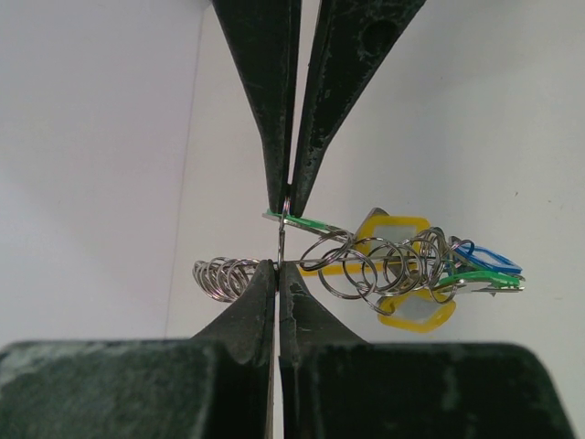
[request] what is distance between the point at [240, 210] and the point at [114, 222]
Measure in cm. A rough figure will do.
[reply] 25
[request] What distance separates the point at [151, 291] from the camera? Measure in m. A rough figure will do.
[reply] 0.76
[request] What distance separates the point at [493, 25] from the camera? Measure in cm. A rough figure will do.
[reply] 40
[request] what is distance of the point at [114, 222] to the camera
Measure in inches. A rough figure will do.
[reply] 28
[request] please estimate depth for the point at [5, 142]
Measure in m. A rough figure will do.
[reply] 0.61
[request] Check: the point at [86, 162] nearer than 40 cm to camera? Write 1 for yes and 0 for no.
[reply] 0
